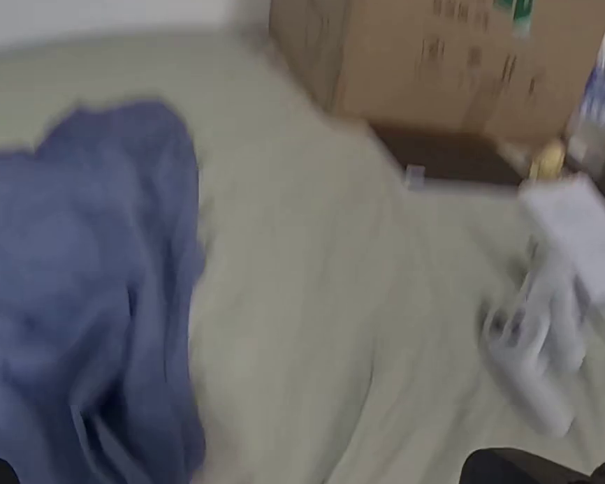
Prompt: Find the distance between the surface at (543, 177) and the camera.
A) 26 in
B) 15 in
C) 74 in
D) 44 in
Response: A

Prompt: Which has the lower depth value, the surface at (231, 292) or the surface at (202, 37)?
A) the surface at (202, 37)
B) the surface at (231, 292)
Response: B

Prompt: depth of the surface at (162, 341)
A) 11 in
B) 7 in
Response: A

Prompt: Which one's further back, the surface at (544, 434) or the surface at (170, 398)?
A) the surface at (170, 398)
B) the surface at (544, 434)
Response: B

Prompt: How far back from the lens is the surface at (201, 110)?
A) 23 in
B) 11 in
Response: A

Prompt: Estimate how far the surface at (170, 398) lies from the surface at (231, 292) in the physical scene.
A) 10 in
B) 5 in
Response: B

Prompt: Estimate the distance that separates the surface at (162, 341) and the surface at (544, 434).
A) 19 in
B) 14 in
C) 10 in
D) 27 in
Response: B

